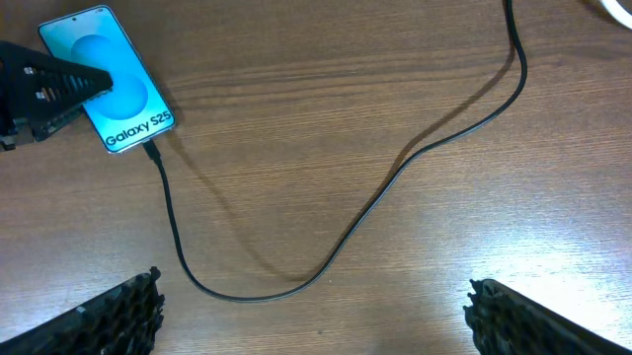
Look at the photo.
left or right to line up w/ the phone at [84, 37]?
Left, I think.

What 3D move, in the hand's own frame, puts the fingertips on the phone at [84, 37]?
You'd move 22.7 cm to the left, 6.6 cm up and 26.7 cm forward.

